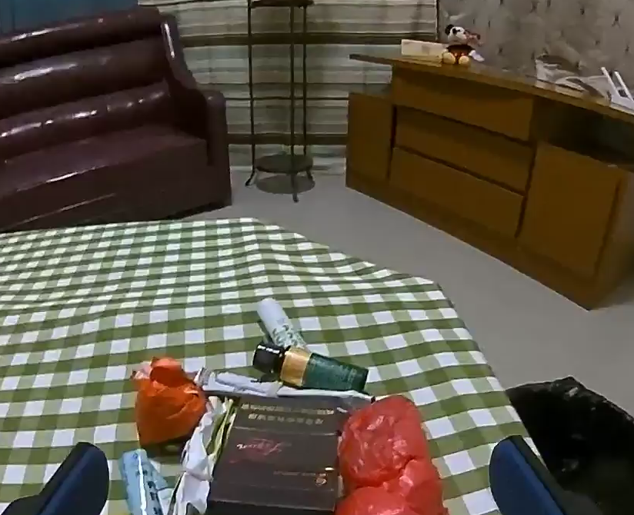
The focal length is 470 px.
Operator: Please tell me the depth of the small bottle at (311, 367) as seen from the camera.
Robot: 0.8 feet
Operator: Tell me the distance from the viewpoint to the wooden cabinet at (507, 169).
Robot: 4.7 feet
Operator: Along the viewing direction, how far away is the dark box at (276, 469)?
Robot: 0.6 feet
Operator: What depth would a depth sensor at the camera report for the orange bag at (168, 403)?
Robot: 0.7 feet
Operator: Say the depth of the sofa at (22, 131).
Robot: 5.5 feet
